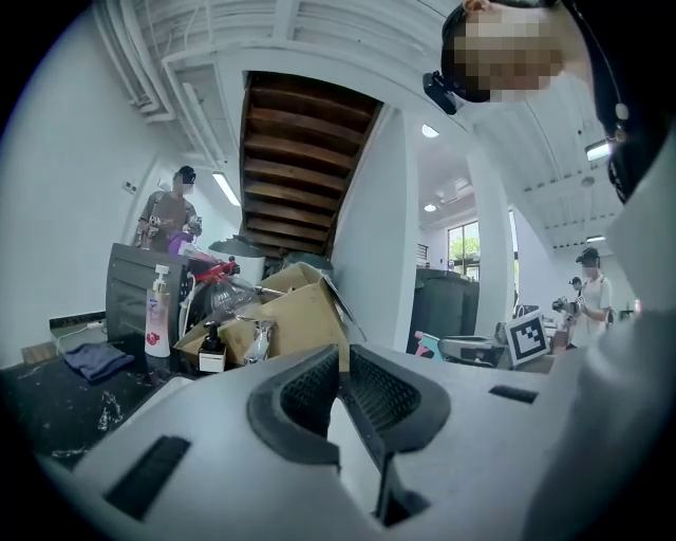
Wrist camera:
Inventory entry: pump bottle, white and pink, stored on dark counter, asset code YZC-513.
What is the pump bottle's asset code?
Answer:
The pump bottle's asset code is YZC-513.
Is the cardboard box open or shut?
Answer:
The cardboard box is open.
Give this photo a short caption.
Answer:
Gripper's view of a cluttered workspace with people
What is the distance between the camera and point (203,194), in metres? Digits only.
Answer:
2.13
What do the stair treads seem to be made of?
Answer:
They seem to be made of dark brown wood.
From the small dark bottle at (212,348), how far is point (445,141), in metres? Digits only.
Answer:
5.22
